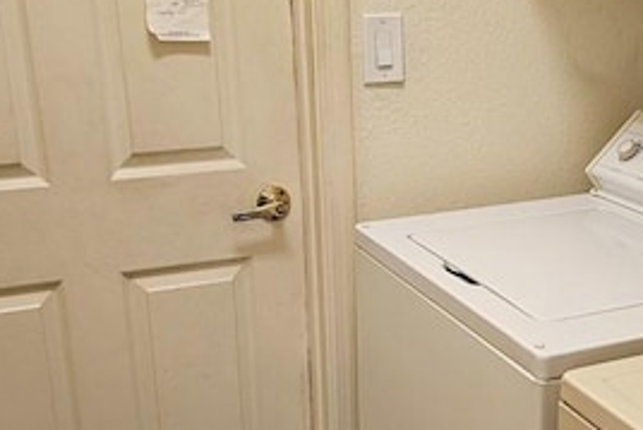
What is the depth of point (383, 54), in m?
1.90
